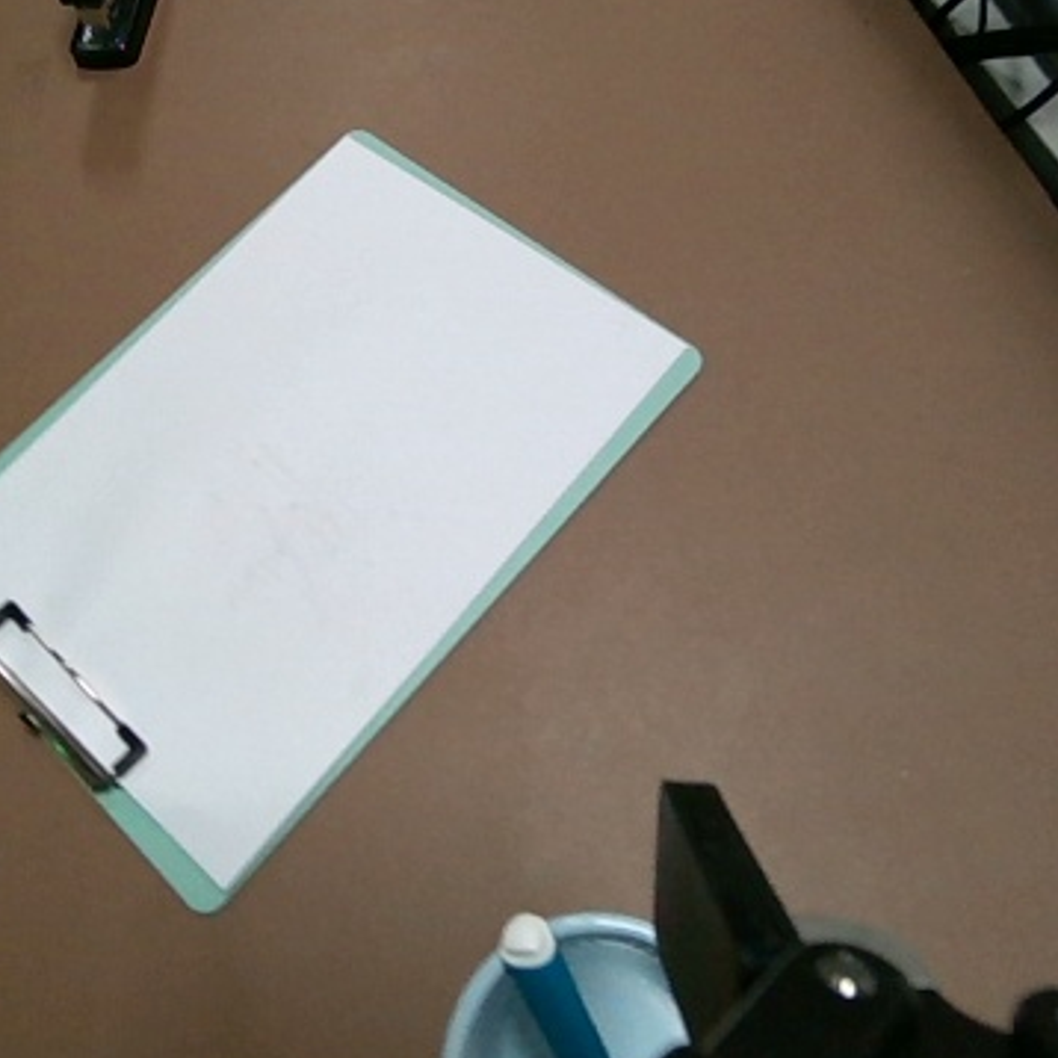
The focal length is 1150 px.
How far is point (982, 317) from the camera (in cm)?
49.6
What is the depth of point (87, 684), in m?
0.476
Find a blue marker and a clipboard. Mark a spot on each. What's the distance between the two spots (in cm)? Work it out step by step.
Blue marker: at (539, 973), depth: about 30.6 cm
Clipboard: at (217, 562), depth: about 49.3 cm
Offset in the image plane: about 14.4 cm
Depth offset = 49.3 - 30.6 = 18.7 cm
Straight-line distance = sqrt(offset in the image plane^2 + depth offset^2) = sqrt(14.4^2 + 18.7^2) = 23.6 cm
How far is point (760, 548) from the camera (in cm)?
46.3
